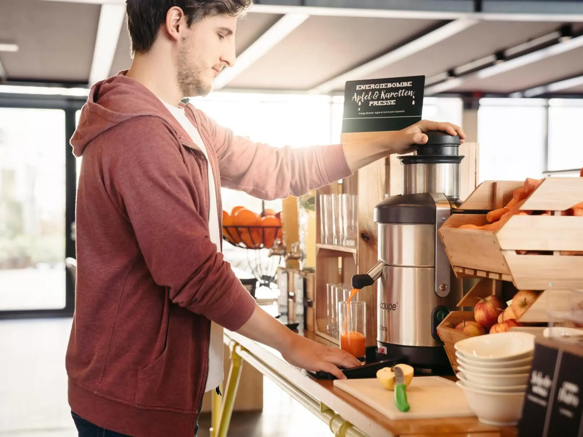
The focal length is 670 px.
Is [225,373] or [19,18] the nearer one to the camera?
[225,373]

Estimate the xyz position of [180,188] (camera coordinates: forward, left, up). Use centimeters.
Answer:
(131, 22, 6)

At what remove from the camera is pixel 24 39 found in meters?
6.17

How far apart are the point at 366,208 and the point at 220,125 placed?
0.51 metres

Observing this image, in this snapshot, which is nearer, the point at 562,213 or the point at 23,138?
the point at 562,213

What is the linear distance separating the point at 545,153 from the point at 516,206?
8.41 meters

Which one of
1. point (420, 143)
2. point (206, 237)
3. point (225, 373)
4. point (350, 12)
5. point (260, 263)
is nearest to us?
point (206, 237)

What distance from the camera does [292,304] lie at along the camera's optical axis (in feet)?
8.37

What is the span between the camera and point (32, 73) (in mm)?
7696

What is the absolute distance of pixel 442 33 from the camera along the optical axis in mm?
5995

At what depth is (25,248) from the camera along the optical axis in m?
8.33

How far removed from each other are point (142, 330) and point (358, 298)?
76 centimetres

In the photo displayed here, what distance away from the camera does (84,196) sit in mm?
1377

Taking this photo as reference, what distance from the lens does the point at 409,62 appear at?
7.21 m

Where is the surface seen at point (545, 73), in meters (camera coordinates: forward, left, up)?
(7.83, -2.95, 1.69)

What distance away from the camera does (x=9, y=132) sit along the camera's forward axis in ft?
27.1

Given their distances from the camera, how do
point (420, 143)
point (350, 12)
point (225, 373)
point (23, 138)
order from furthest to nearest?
point (23, 138) → point (350, 12) → point (225, 373) → point (420, 143)

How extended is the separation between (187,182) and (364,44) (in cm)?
554

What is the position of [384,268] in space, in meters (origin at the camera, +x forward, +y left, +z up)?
(1.66, -0.23, -0.12)

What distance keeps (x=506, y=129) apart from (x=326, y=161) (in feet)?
25.6

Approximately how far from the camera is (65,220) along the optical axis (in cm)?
840

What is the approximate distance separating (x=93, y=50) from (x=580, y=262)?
606cm

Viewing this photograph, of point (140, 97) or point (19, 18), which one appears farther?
point (19, 18)
